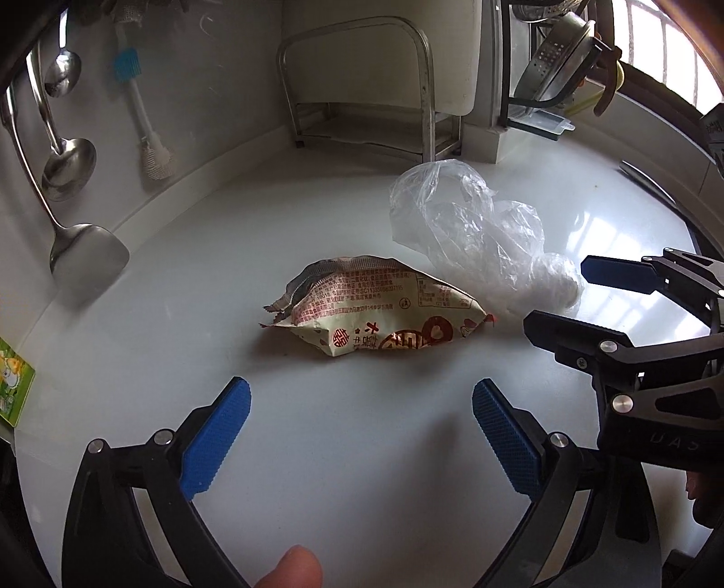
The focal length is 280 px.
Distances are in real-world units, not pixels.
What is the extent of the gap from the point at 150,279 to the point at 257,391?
0.187 m

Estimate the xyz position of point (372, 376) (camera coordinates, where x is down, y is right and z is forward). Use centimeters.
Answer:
(3.8, 0.5, 13.9)

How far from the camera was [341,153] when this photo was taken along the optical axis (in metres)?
0.316

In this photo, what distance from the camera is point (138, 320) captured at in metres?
0.185

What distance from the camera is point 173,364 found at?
15.4 cm

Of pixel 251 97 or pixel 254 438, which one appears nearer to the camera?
pixel 254 438

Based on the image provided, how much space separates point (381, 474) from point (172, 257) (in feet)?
0.871

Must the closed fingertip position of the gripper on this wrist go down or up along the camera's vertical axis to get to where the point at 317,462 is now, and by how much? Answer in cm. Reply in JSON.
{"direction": "down", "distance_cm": 4.0}

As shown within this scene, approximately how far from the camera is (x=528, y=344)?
136 millimetres

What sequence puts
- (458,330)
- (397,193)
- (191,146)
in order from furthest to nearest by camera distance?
(191,146) > (397,193) > (458,330)

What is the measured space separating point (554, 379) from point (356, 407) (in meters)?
0.109

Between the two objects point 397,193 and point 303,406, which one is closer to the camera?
point 303,406

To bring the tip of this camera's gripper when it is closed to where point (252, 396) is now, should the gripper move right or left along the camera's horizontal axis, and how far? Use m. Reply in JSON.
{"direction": "left", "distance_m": 0.060}

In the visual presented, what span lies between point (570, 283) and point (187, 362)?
0.770 feet

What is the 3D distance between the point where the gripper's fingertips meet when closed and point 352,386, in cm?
1.1

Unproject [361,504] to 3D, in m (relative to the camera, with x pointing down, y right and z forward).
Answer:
(0.090, 0.000, 0.100)

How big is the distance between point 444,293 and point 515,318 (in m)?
0.059

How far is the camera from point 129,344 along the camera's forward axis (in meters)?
0.169

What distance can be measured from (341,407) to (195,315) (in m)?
0.130

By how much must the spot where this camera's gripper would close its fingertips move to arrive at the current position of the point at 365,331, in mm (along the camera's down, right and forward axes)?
(-20, 2, 9)

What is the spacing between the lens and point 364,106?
32.4cm

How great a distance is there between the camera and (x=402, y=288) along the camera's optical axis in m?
0.140

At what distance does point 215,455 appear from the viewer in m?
0.074

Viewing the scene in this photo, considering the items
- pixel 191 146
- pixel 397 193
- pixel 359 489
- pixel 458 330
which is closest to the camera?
pixel 359 489

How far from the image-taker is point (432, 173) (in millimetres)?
147

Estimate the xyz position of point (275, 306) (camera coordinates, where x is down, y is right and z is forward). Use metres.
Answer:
(0.002, -0.044, 0.136)

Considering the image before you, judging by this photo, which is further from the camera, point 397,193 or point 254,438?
point 397,193
